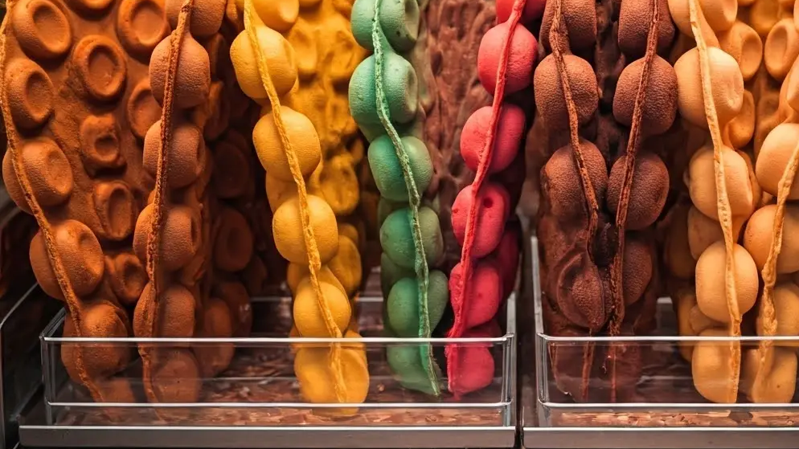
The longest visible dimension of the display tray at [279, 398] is 8 inches.
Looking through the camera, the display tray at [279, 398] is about 26 inches away.
